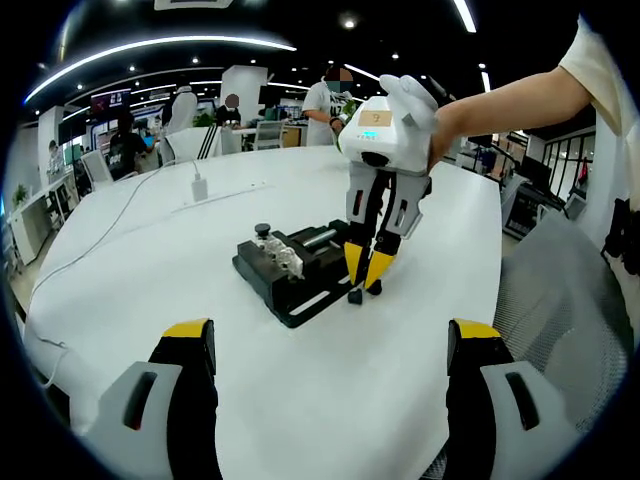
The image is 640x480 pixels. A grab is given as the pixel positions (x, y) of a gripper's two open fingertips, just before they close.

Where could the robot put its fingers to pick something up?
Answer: [[338, 295], [371, 303]]

